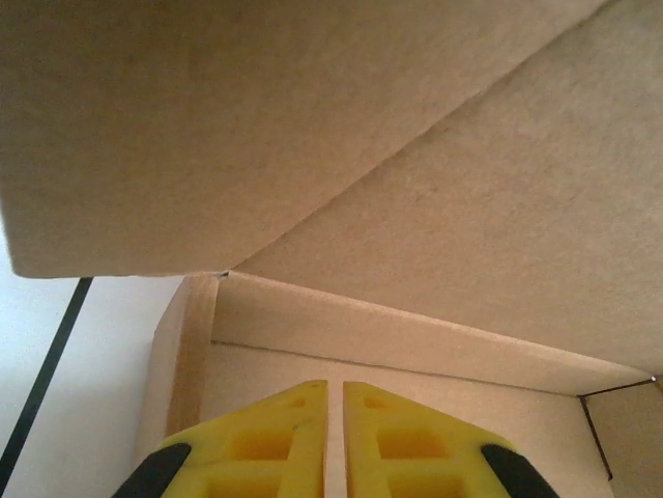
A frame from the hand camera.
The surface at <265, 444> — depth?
Approximately 72 mm
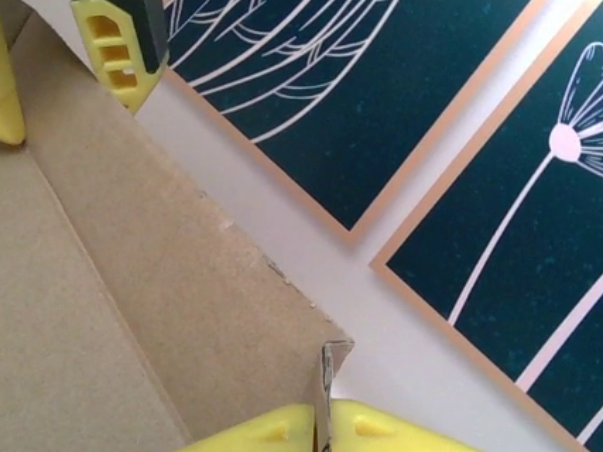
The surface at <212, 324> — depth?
Approximately 156 mm
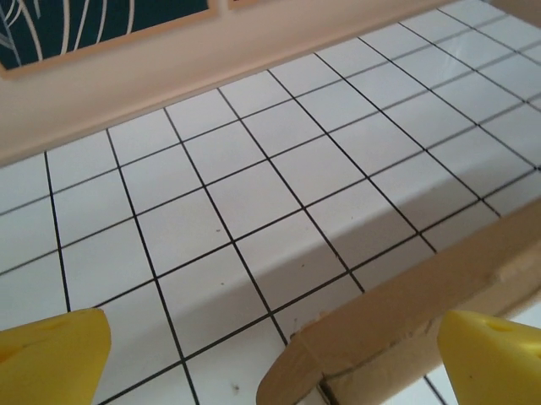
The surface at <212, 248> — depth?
Approximately 407 mm
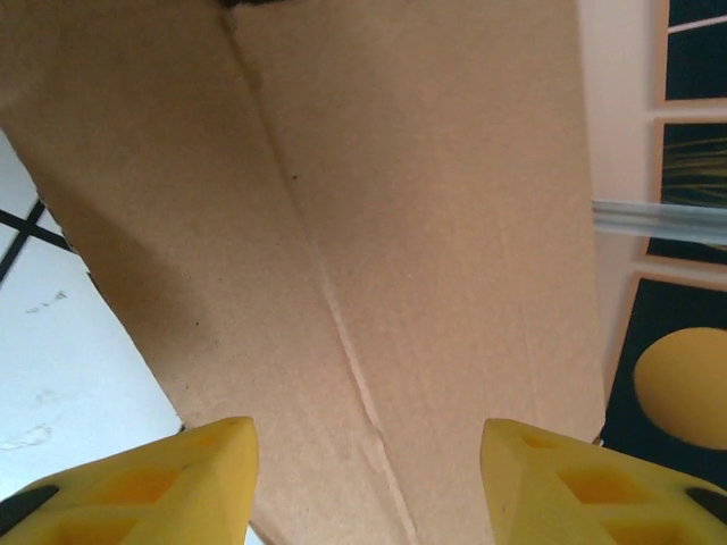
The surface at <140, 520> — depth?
Approximately 57 mm
